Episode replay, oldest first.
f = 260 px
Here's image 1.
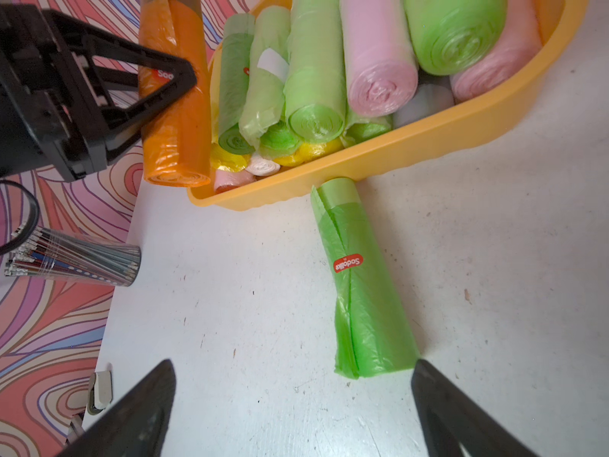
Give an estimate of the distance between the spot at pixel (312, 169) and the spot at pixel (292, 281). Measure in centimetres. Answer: roughly 12.5 cm
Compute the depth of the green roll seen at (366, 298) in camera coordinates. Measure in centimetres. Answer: roughly 18.8 cm
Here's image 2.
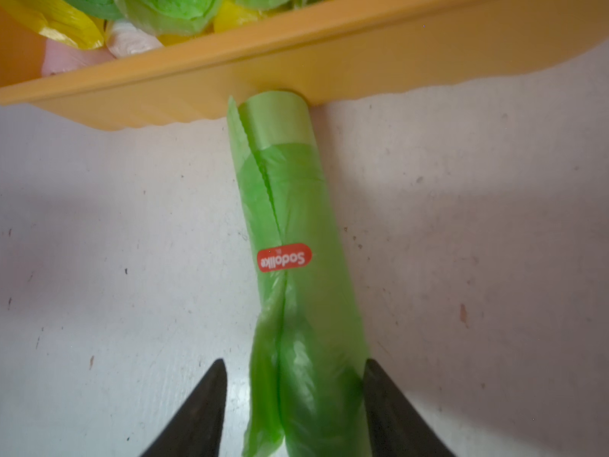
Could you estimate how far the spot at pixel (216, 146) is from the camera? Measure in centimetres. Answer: roughly 17.5 cm
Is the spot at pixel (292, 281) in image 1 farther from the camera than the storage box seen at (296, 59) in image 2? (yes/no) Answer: yes
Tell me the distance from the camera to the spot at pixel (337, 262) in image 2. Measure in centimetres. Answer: roughly 11.6 cm
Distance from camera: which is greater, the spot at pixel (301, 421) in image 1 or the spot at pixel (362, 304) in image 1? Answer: the spot at pixel (301, 421) in image 1
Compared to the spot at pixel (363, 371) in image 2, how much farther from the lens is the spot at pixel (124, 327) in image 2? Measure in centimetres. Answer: roughly 7.5 cm
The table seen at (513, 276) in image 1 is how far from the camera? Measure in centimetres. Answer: roughly 17.4 cm
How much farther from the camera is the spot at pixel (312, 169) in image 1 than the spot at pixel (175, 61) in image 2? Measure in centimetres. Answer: 10.7 cm
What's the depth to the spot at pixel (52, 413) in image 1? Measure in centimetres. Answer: roughly 51.8 cm
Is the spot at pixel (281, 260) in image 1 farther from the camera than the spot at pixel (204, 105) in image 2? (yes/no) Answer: yes
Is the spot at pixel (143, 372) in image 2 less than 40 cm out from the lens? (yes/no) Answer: yes
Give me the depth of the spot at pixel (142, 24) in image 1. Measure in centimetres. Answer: roughly 18.3 cm
